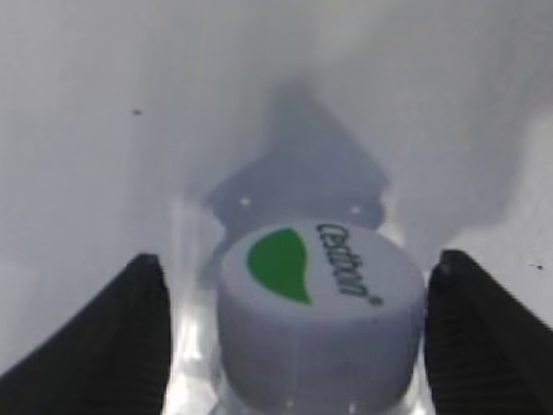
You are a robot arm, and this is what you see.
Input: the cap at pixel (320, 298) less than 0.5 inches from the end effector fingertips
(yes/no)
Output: no
